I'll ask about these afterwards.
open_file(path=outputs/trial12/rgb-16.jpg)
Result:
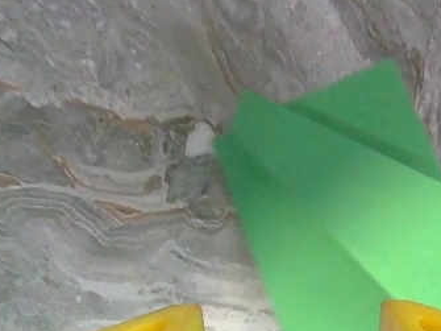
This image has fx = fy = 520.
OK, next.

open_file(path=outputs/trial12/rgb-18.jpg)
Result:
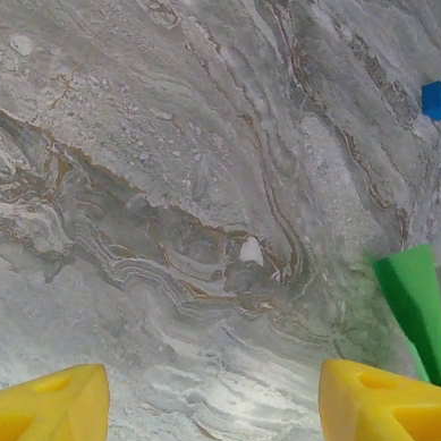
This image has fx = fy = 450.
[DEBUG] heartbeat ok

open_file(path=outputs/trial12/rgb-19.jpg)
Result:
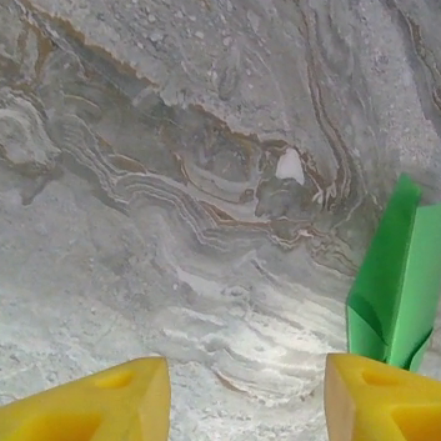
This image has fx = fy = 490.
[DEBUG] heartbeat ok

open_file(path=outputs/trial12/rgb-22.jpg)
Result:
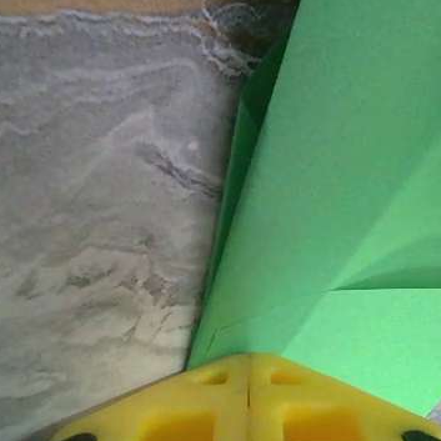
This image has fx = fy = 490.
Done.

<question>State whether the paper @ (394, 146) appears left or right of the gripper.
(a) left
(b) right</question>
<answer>(b)</answer>
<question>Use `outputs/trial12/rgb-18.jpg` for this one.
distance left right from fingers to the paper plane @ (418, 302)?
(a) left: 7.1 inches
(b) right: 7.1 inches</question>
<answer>(b)</answer>
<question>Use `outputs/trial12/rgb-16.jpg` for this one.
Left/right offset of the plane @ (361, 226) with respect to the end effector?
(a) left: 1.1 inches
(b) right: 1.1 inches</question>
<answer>(b)</answer>
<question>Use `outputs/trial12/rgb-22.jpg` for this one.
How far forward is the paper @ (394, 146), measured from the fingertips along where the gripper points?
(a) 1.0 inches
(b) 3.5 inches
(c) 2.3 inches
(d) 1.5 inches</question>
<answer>(a)</answer>
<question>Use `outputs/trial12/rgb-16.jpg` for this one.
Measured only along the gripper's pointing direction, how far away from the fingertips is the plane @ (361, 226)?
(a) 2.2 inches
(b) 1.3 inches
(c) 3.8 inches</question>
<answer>(c)</answer>
